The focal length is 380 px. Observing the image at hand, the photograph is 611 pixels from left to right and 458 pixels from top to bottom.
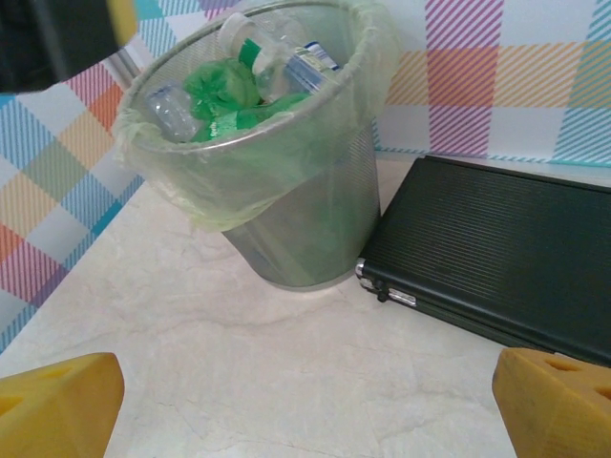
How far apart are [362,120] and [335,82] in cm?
6.3

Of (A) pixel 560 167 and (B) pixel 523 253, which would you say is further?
(A) pixel 560 167

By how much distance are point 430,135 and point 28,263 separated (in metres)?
0.75

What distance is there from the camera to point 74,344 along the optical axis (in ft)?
1.93

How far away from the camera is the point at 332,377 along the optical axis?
440mm

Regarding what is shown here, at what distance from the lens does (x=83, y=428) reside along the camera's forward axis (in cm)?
7.8

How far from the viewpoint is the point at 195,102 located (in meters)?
0.38

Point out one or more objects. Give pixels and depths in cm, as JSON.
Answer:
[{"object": "bin", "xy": [305, 205], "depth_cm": 38.0}]

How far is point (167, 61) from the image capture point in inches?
17.42

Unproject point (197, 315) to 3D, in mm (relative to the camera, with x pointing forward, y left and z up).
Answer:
(552, 153, -126)

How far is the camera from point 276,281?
1.713 ft

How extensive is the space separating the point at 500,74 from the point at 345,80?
1.004ft

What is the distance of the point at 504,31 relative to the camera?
1.462 ft

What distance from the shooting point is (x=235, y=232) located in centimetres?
42.1

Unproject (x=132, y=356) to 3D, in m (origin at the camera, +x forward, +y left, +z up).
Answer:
(0.542, 0.246, -0.184)

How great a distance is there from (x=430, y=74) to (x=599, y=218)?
0.917 ft

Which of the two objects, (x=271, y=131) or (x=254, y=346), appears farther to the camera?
(x=254, y=346)

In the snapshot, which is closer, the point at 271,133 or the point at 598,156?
the point at 271,133
